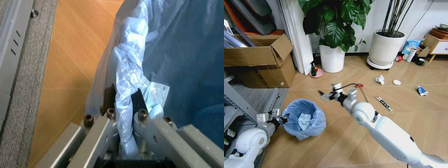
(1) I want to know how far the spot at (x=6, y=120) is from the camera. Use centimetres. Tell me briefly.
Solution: That's 36.2 centimetres.
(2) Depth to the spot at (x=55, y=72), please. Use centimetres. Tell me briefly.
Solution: It's 43.8 centimetres away.
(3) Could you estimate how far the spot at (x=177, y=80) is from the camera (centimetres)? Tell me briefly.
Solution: I'd estimate 22.6 centimetres.
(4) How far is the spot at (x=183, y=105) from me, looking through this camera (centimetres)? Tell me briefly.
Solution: It's roughly 22.9 centimetres from the lens.
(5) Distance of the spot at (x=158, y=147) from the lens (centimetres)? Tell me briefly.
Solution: It's 7.5 centimetres away.
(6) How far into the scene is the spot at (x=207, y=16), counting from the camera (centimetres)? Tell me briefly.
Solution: 16.2 centimetres.
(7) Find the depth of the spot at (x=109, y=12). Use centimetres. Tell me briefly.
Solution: It's roughly 58.3 centimetres from the lens.
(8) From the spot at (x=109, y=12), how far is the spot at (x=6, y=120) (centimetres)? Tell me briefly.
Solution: Looks like 54.4 centimetres.
